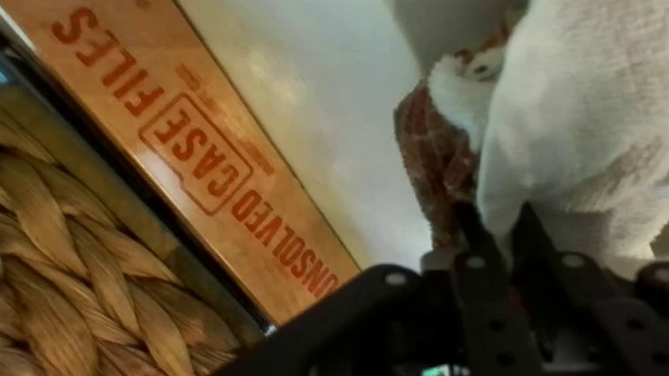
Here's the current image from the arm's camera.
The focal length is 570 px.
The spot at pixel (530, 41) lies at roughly 12.3cm from the camera.
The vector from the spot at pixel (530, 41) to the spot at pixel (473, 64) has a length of 1.7cm.
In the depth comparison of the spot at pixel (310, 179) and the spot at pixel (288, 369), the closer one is the spot at pixel (288, 369).
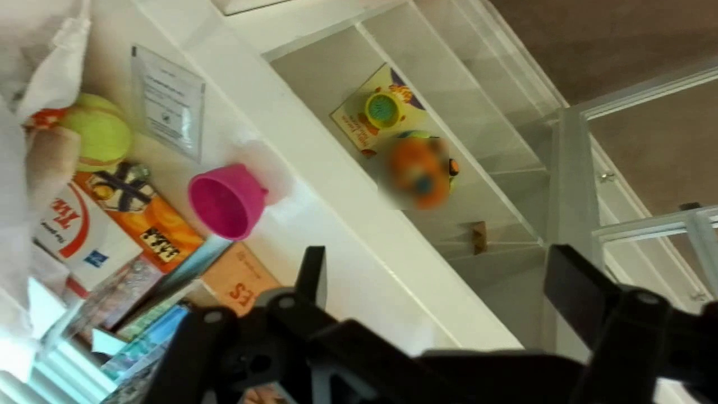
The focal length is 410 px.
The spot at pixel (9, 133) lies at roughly 24.9cm from the camera.
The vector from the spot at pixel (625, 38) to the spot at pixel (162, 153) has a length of 111.1cm.
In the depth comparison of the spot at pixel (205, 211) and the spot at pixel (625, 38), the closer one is the spot at pixel (205, 211).
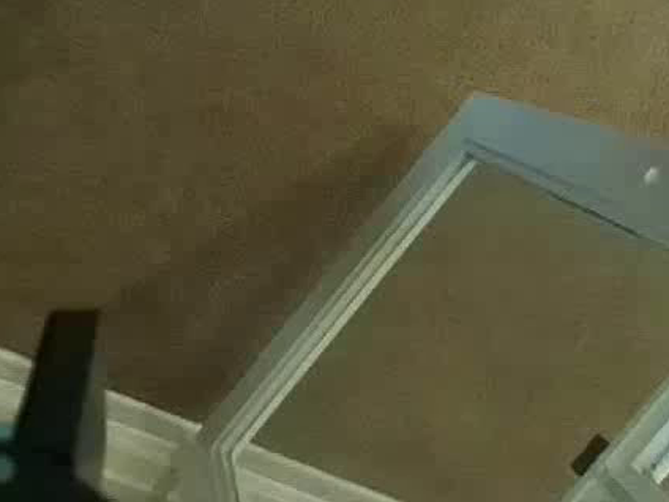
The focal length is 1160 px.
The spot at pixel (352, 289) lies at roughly 103.9cm from the camera.
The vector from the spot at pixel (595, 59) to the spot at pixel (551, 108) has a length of 6.3cm.
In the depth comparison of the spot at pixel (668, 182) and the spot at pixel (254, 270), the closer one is the spot at pixel (668, 182).
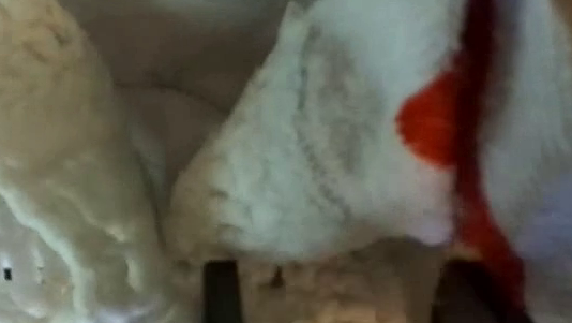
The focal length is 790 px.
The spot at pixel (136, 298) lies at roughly 16.2cm from the camera.
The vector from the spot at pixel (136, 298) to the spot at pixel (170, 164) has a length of 3.0cm.
